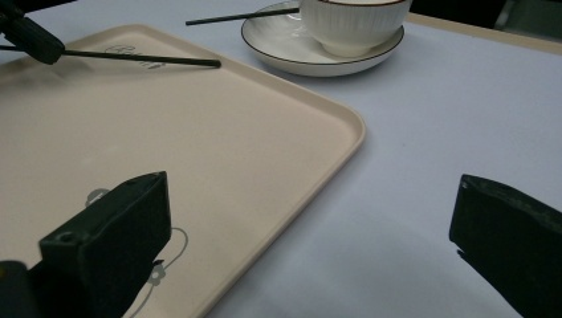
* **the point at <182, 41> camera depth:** 0.349 m
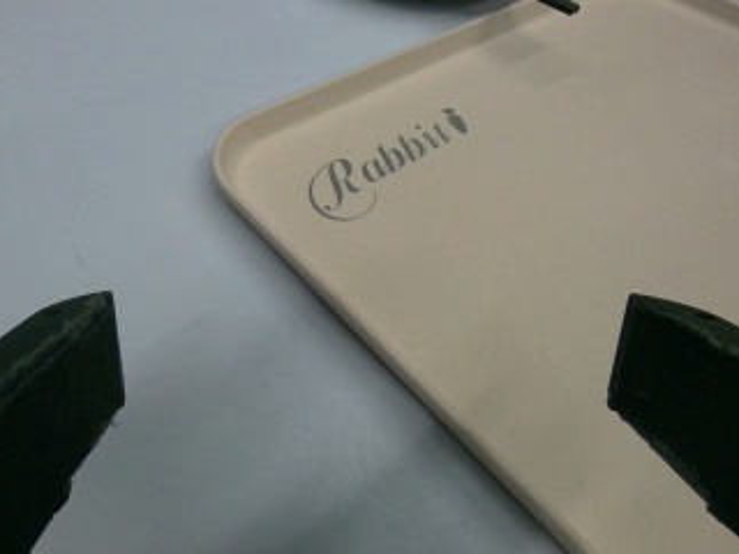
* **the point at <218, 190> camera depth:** 0.210 m
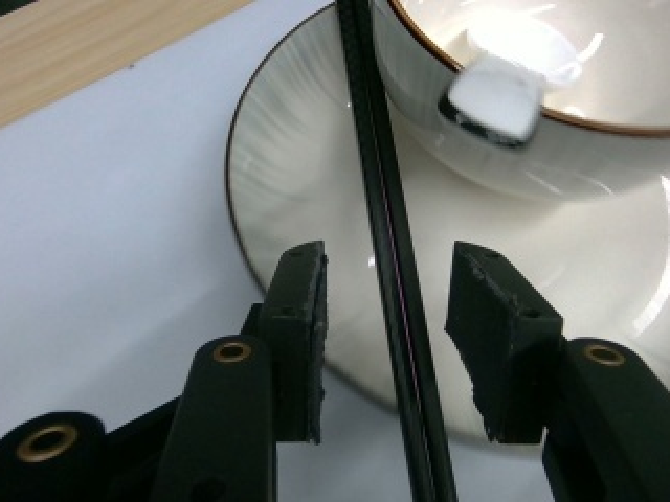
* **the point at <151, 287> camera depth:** 0.158 m
